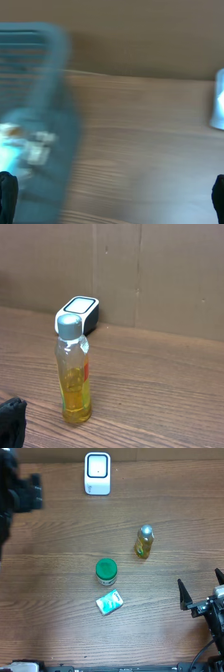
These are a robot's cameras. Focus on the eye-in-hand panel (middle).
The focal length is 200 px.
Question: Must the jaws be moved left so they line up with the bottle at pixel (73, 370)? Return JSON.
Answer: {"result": true}

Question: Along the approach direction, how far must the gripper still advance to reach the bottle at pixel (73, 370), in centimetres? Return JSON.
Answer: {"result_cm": 15.5}

